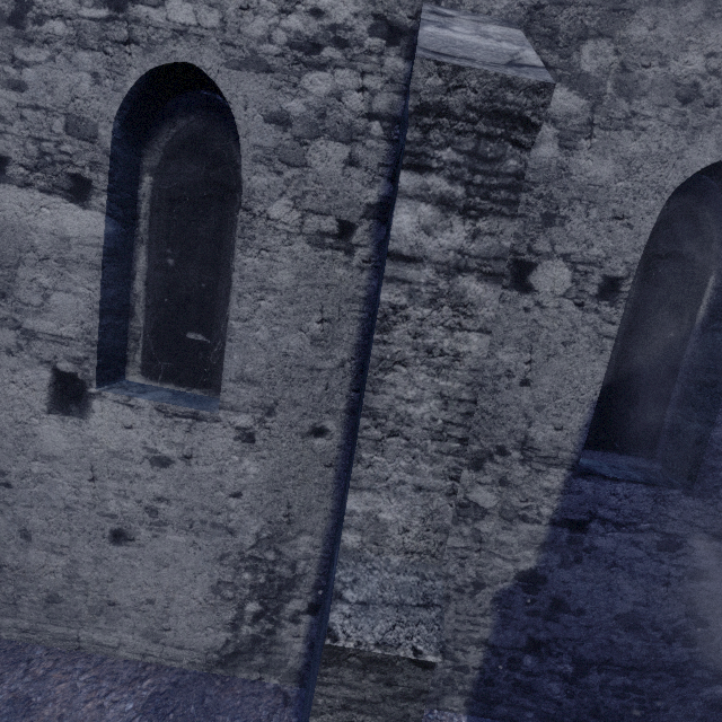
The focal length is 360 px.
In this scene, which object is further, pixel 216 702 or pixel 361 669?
pixel 216 702

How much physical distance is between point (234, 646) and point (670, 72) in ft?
20.1

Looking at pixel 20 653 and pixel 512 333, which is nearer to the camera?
pixel 512 333

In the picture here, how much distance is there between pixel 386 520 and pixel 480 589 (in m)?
2.05

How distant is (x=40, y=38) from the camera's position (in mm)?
2715

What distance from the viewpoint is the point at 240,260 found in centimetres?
295

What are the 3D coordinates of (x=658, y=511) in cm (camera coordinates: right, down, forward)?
(267, 136, 325)

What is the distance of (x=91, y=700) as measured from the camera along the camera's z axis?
3166 millimetres

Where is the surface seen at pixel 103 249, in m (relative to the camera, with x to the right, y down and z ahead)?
(-2.11, -0.91, 2.95)

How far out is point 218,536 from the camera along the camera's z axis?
3.33 m

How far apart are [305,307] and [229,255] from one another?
0.96 metres

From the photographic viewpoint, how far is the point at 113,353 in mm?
3283

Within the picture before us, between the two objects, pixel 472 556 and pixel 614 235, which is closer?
pixel 614 235

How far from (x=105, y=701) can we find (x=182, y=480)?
6.65ft

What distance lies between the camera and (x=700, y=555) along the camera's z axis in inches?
130

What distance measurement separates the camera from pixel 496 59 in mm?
1860

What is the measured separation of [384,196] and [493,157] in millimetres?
1167

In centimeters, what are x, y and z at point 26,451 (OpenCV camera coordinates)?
(-298, 81, 322)

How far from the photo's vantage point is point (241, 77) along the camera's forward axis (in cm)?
274

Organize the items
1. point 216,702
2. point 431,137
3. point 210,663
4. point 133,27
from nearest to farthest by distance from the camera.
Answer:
point 431,137
point 133,27
point 216,702
point 210,663

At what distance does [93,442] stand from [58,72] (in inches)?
116

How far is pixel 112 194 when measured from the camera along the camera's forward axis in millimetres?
2936

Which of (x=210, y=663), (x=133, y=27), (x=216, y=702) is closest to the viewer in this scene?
(x=133, y=27)
